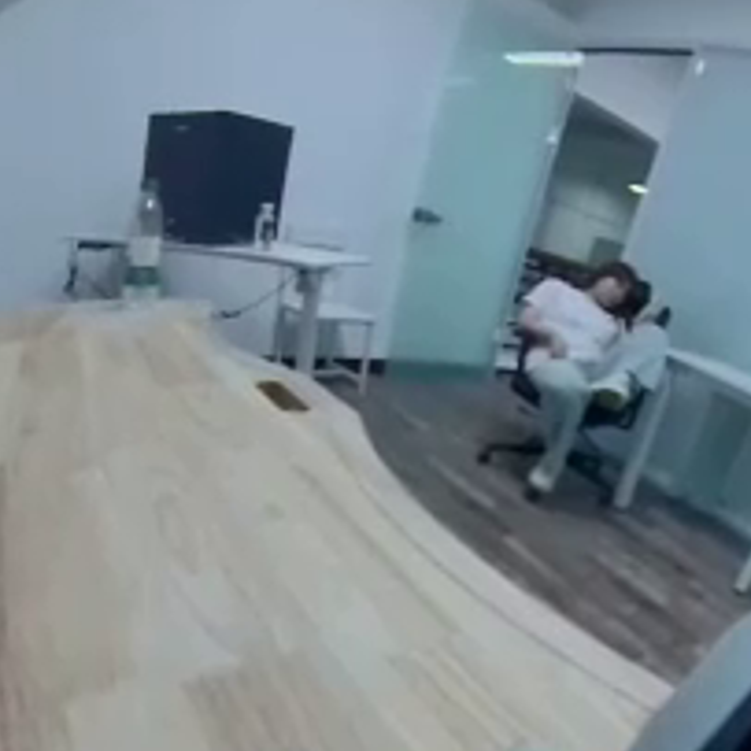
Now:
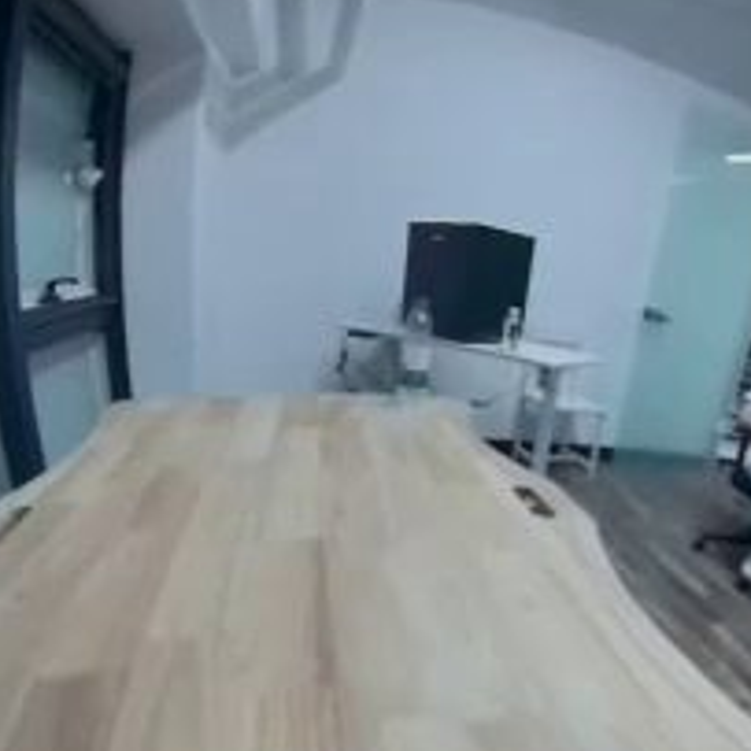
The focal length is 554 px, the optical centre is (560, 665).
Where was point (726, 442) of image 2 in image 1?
[505, 350]
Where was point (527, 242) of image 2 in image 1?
[283, 132]
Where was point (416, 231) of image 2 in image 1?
[157, 122]
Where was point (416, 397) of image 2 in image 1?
[145, 299]
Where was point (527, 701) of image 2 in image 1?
[274, 638]
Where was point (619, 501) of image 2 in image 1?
[394, 415]
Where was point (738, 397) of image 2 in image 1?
[515, 303]
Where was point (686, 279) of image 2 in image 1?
[460, 181]
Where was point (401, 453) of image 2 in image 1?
[119, 355]
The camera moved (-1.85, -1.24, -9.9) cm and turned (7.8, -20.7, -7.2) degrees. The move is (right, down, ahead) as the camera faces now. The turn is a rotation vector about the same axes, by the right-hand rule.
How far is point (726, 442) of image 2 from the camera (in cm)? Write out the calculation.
Same point in image 1: (505, 350)
Lens distortion: too large to triangulate
Depth by eye ≈ 421.2 cm
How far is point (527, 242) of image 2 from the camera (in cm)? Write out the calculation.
Same point in image 1: (283, 132)
Lens distortion: too large to triangulate
Depth by eye ≈ 216.6 cm
